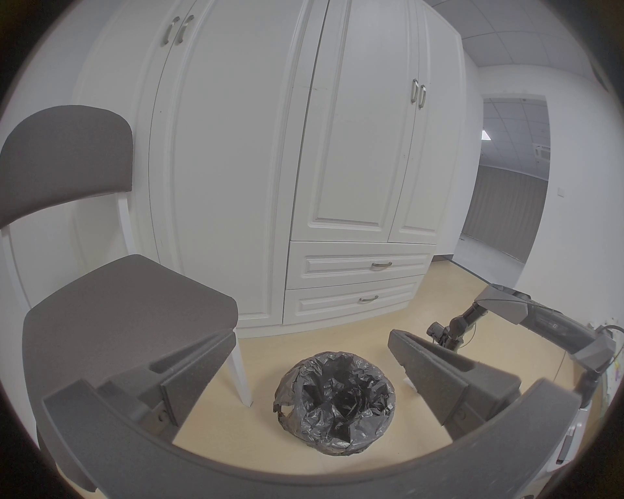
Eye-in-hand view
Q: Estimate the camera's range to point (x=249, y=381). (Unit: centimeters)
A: Close to 47.1 cm.
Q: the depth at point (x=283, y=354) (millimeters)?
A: 600 mm.
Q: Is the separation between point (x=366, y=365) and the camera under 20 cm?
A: no
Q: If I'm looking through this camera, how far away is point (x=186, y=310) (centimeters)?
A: Its depth is about 20.3 cm.
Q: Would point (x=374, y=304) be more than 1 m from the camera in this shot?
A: no
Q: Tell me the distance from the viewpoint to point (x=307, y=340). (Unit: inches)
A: Looks like 26.8 in.
